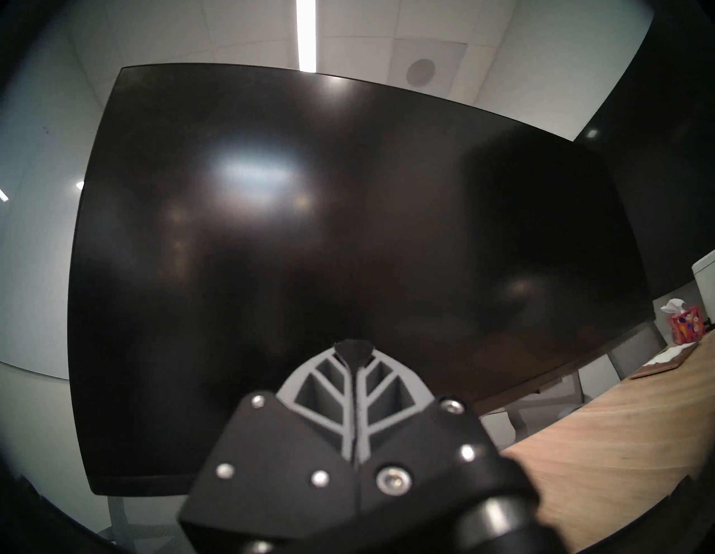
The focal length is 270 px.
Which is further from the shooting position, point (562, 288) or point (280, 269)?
point (562, 288)

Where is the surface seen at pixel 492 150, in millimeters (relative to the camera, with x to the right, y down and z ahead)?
(173, -159, 326)

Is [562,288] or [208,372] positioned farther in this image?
[562,288]

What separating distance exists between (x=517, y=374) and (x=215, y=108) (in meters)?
0.374

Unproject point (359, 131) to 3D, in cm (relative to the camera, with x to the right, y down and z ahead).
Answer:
(0.3, -14.2, 26.0)

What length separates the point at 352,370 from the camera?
10.4cm

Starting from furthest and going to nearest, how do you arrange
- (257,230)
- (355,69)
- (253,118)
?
(355,69), (253,118), (257,230)

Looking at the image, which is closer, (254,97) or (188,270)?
(188,270)

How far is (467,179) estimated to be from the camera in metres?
0.296

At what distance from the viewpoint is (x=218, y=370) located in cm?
16.2

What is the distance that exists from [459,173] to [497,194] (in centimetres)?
5.6

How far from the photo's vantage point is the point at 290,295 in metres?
0.195

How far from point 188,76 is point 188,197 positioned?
0.432 ft

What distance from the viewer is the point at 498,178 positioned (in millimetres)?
317

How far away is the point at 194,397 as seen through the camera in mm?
151

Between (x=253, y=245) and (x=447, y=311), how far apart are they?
0.565 feet

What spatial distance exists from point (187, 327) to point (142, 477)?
0.095 meters

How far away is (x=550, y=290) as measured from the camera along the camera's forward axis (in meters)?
0.304

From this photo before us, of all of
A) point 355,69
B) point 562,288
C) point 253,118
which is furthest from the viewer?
point 355,69

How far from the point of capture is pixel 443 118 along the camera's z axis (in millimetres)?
309

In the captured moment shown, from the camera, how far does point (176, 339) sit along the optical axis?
15.8 cm

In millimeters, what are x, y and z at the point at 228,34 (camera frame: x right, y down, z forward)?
(-810, -1530, 1427)

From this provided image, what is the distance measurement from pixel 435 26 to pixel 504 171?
2106mm
